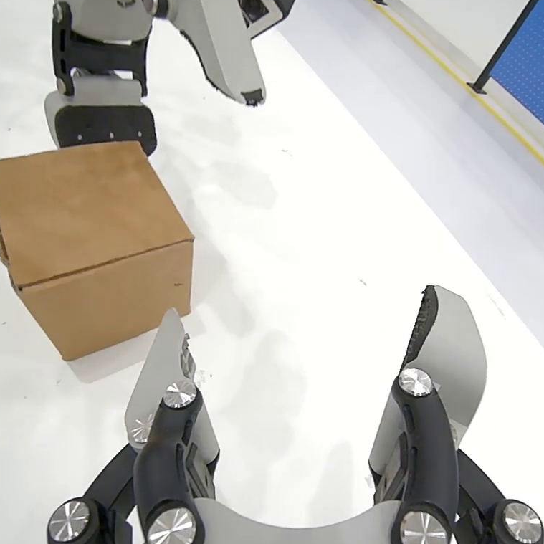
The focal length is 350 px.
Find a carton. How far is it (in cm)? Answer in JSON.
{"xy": [91, 234], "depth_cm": 16.3}
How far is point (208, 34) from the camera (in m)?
0.122
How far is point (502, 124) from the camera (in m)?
2.303
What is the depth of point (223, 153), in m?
0.347
